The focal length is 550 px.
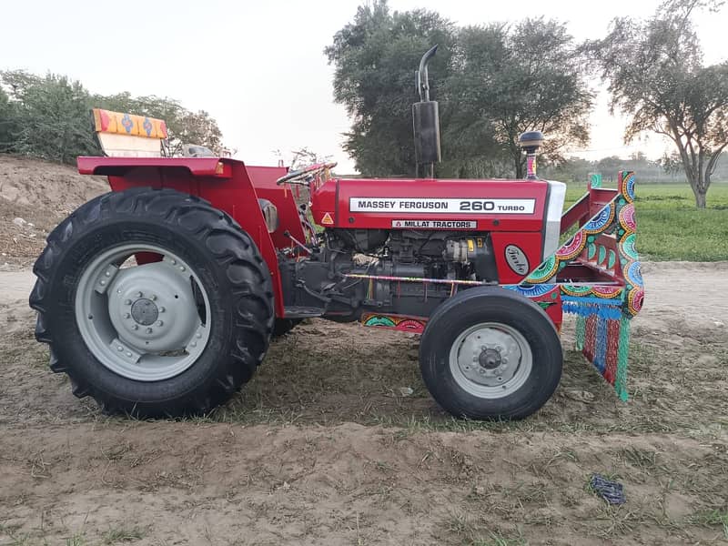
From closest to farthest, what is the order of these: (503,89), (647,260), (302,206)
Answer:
(302,206), (647,260), (503,89)

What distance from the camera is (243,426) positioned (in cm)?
312

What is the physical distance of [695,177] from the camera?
19.7 m

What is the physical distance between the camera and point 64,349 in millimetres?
3230

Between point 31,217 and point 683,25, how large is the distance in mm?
21024

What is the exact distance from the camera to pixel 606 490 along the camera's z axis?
8.23ft

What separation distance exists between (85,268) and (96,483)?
49.0 inches

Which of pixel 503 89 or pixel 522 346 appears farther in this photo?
pixel 503 89

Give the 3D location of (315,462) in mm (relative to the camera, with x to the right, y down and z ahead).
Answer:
(-241, 940, 2732)

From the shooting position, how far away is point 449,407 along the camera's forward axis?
10.5 ft

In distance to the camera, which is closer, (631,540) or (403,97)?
(631,540)

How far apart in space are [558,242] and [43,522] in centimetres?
312

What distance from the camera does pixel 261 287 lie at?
125 inches

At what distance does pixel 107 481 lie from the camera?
262 centimetres

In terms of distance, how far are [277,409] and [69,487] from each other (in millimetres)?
1267

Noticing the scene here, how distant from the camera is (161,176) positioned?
352cm

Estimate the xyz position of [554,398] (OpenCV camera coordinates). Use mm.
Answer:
(1275, 837, 3688)

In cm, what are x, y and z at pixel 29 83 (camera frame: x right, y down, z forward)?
(-965, -547, 1591)

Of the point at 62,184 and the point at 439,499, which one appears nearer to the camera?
the point at 439,499

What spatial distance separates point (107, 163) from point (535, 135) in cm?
271

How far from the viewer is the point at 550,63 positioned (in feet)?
67.8

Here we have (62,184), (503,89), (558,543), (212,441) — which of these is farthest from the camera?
(503,89)

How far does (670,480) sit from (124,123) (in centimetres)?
367
